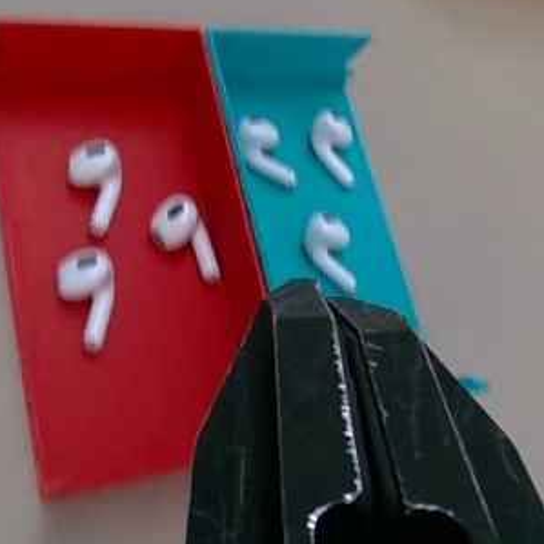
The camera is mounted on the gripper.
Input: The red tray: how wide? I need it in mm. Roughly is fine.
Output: 80 millimeters
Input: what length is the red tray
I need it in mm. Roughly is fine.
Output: 148 millimeters
